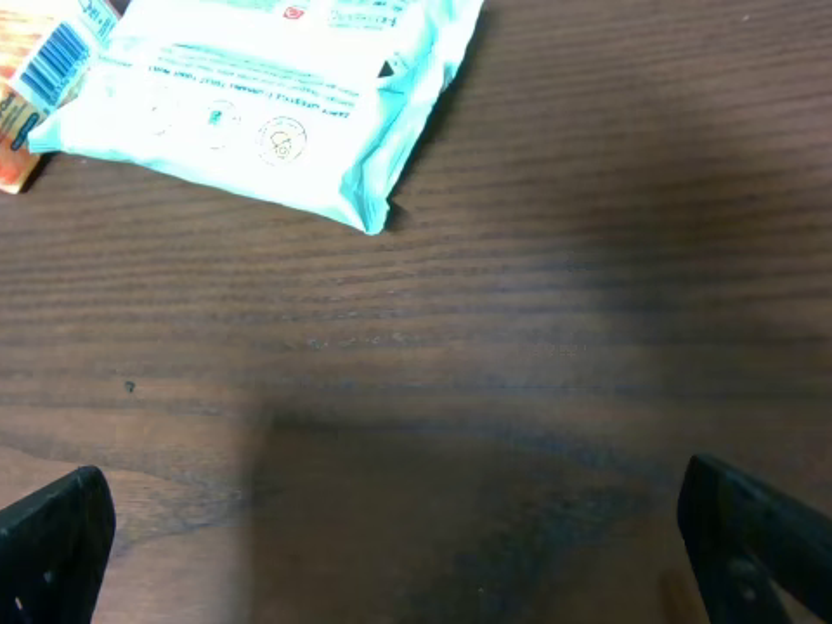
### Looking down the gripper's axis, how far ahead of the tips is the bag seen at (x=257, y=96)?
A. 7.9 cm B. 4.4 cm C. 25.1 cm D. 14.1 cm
A. 7.9 cm

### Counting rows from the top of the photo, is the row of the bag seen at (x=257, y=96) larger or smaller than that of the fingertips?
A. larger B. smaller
B. smaller

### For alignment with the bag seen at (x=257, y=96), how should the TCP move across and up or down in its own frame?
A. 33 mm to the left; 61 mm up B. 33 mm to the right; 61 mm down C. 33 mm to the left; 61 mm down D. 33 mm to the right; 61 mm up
A. 33 mm to the left; 61 mm up

